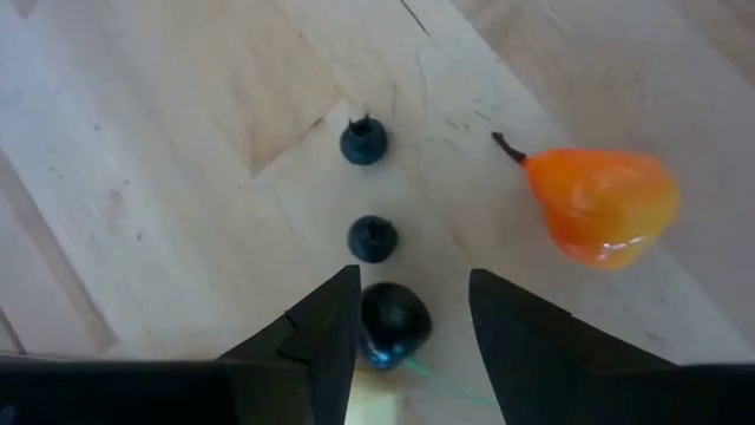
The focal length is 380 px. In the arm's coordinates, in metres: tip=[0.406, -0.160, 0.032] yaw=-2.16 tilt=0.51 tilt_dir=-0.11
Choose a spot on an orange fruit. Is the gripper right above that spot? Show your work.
Orange fruit: pixel (599, 204)
Going straight down, the gripper lands at: (423, 279)
Gap right in the image ≈ 0.045 m
Gap up in the image ≈ 0.019 m
Image right, in the arm's axes = (cos(yaw), sin(yaw)) = (cos(-2.16), sin(-2.16)) = (-0.556, -0.831)
Image up, in the arm's axes = (-sin(yaw), cos(yaw)) = (0.831, -0.556)
Move = gap right × image right + gap up × image up = 0.045 × (-0.556, -0.831) + 0.019 × (0.831, -0.556) = (-0.009, -0.048) m
Goal = tip + move = (0.406, -0.160) + (-0.009, -0.048) = (0.397, -0.208) m
Distance to move = √((-0.009)² + (-0.048)²) = 0.049 m
Lined up (within 0.02 m)? 0.049 ≥ 0.02, so no
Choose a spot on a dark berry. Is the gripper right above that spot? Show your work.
Dark berry: pixel (394, 322)
Going straight down, the gripper lands at: (423, 279)
Gap right in the image ≈ -0.008 m
Gap up in the image ≈ -0.011 m
Image right, in the arm's axes = (cos(yaw), sin(yaw)) = (cos(-2.16), sin(-2.16)) = (-0.556, -0.831)
Image up, in the arm's axes = (-sin(yaw), cos(yaw)) = (0.831, -0.556)
Move = gap right × image right + gap up × image up = -0.008 × (-0.556, -0.831) + (-0.011) × (0.831, -0.556) = (-0.005, 0.013) m
Goal = tip + move = (0.406, -0.160) + (-0.005, 0.013) = (0.401, -0.147) m
Distance to move = √((-0.005)² + 0.013²) = 0.014 m
Lined up (within 0.02 m)? 0.014 < 0.02, so yes
